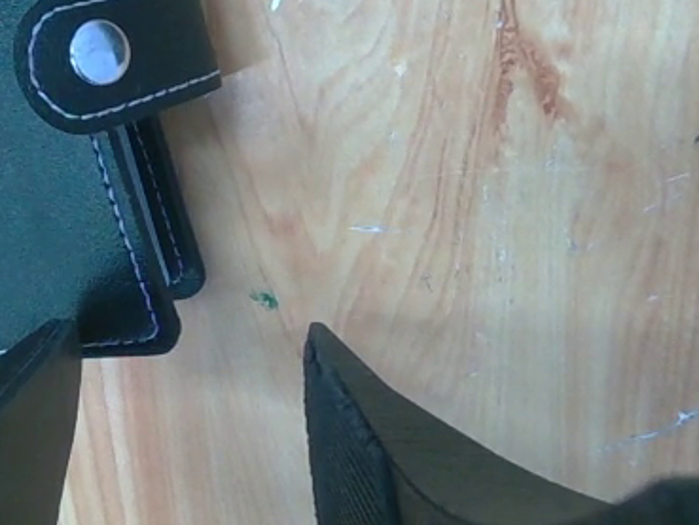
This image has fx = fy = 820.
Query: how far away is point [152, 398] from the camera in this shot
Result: Close to 18 centimetres.
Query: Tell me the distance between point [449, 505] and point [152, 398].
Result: 12 centimetres or so.
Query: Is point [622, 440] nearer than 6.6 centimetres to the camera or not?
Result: nope
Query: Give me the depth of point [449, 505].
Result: Depth: 7 centimetres.
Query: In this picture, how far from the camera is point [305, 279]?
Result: 16 centimetres.
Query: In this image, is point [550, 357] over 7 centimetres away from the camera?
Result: yep
